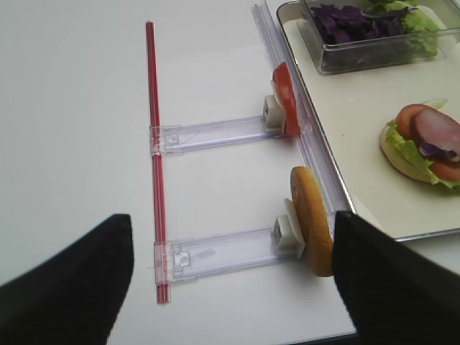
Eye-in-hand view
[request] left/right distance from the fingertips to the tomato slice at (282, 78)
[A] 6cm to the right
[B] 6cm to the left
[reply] A
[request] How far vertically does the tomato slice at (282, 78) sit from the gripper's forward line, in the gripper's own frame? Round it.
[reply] 1cm up.
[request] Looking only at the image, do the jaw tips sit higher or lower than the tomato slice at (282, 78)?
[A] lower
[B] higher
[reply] A
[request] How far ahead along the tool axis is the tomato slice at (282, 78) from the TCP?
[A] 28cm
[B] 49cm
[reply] A
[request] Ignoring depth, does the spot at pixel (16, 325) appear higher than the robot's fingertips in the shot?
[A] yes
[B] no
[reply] B
